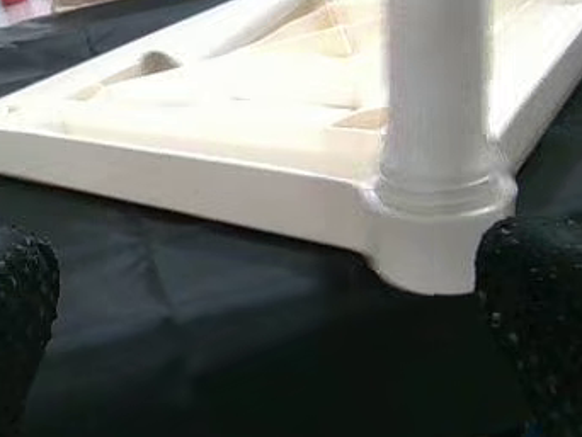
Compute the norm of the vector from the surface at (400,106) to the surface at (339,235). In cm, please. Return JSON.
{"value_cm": 6.1}
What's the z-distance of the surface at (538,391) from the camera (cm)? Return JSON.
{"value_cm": 8.9}
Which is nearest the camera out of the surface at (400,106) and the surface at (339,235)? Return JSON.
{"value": "surface at (400,106)"}
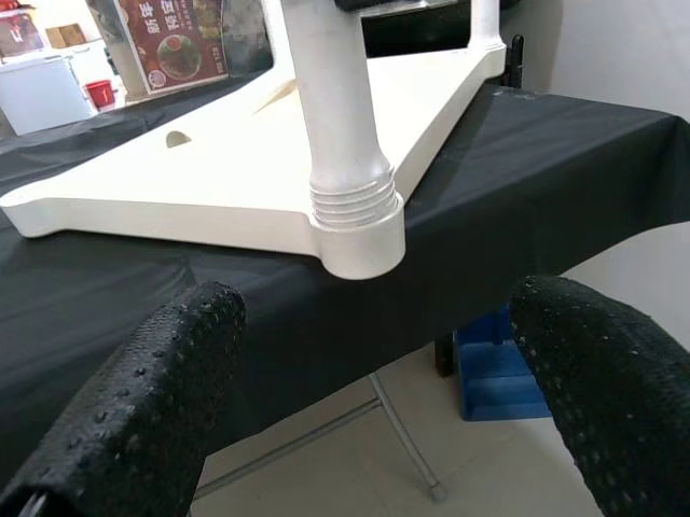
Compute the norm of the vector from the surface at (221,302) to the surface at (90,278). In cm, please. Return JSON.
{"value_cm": 24.6}
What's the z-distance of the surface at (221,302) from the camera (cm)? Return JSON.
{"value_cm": 8.9}
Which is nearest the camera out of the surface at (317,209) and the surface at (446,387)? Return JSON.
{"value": "surface at (317,209)"}
